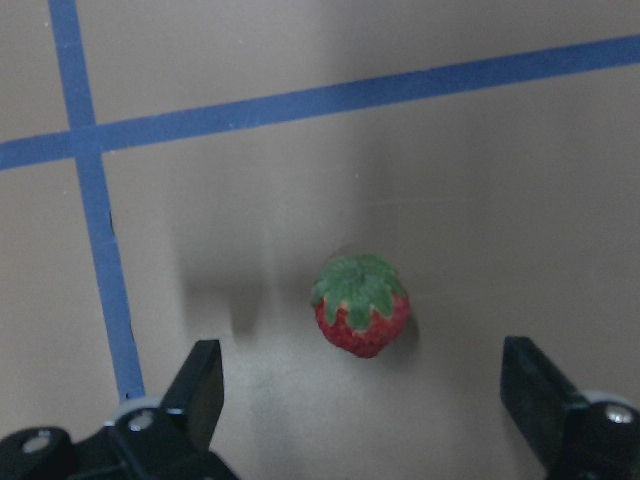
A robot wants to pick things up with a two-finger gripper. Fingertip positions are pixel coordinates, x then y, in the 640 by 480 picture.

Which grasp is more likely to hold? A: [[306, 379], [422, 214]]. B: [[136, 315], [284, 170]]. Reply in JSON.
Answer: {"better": "A", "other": "misses"}

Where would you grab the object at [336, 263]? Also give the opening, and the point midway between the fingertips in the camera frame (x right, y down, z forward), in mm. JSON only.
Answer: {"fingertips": [[284, 310], [432, 277]], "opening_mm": 52, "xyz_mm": [10, 19, 161]}

